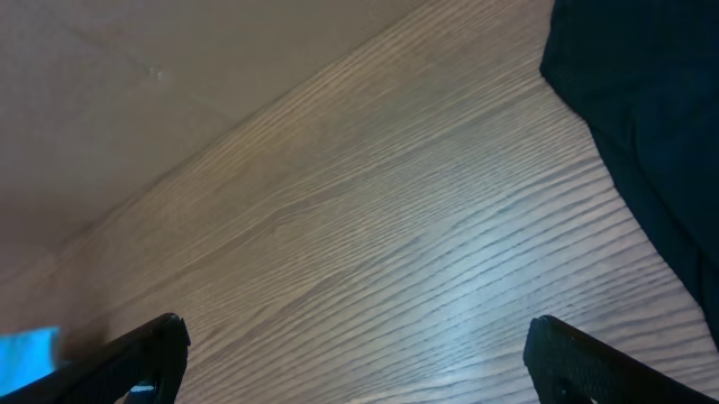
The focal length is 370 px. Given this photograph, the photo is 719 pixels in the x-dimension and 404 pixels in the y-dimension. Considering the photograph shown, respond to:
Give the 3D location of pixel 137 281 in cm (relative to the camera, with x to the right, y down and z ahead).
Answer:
(-31.5, 11.6, 52.1)

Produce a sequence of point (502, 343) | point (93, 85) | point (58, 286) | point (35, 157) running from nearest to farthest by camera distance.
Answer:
point (502, 343) → point (93, 85) → point (35, 157) → point (58, 286)

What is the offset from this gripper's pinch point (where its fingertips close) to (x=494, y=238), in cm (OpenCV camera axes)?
(12.6, 0.0, 23.6)

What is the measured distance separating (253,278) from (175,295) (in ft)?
0.43

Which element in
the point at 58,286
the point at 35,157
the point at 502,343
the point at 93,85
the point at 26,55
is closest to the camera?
the point at 502,343

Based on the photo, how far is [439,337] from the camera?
329 millimetres

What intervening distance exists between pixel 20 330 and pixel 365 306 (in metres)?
0.64

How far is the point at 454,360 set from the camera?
31.9 centimetres

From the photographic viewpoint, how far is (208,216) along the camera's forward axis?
49.4 cm

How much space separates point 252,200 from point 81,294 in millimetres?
350

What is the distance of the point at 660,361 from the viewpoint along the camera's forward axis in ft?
0.85

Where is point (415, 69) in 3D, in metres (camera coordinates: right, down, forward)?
(0.067, -0.150, 0.414)

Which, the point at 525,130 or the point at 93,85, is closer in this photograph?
the point at 525,130

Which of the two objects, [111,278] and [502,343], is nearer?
[502,343]

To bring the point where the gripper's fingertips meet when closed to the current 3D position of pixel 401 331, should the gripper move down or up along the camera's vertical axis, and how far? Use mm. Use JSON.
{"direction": "down", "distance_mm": 90}

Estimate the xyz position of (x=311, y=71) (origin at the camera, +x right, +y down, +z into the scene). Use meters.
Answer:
(-0.057, -0.167, 0.470)

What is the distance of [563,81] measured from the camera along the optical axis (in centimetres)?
33.1

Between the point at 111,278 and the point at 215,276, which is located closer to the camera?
the point at 215,276

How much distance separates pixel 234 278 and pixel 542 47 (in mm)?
425

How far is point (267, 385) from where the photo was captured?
1.280ft

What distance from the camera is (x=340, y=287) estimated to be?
0.38 metres

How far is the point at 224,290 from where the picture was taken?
0.45 metres

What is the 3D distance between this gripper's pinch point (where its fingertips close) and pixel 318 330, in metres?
0.31

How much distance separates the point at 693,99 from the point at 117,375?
39.2cm

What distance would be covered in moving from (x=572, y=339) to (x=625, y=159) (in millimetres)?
286

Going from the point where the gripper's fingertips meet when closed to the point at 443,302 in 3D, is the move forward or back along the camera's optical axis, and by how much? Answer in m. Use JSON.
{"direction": "forward", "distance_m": 0.241}

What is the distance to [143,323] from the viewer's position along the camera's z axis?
1.622 ft
